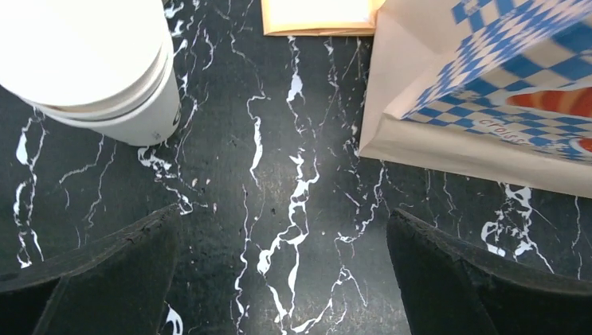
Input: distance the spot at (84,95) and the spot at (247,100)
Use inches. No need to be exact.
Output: ~7 inches
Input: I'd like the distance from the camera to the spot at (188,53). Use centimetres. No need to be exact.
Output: ~32 centimetres
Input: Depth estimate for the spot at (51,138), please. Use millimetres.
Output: ~289 millimetres
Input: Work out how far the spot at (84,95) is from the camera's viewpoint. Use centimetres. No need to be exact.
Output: ~16 centimetres
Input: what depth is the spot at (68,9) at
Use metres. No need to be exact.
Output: ~0.17 metres
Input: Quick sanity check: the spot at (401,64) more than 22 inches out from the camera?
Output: no
